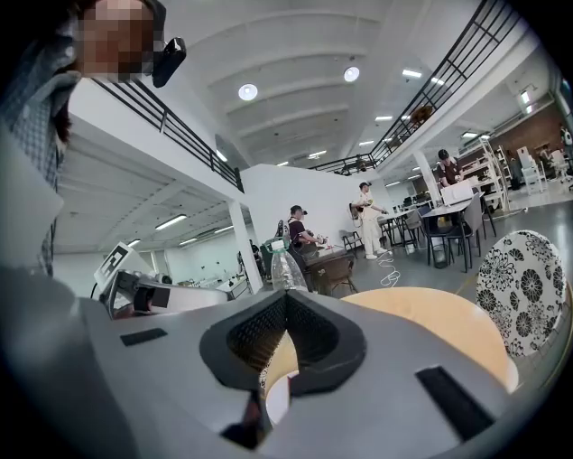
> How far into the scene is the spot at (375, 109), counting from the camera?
339.5 cm
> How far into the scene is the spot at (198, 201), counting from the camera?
310.4 cm
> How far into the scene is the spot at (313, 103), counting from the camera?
365.5 cm
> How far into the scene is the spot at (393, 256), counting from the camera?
245.4 cm
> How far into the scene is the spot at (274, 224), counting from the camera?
385.9 cm
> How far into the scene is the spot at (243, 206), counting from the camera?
387.8 cm
